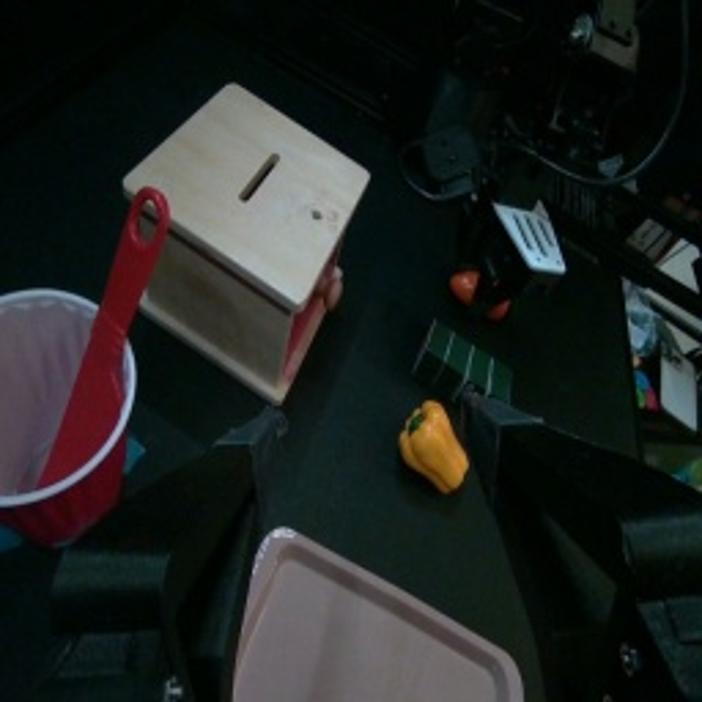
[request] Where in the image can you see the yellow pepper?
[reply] (431, 448)
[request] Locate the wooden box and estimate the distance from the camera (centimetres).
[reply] (248, 223), 35 centimeters
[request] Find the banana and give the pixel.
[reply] I don't see any banana in this image.
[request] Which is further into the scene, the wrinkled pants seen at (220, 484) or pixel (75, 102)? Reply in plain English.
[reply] This photo doesn't show any wrinkled pants.
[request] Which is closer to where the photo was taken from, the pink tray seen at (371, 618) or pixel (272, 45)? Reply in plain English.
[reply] Comparing how far the pink tray seen at (371, 618) and pixel (272, 45) are from the camera, the nearer is the pink tray seen at (371, 618).
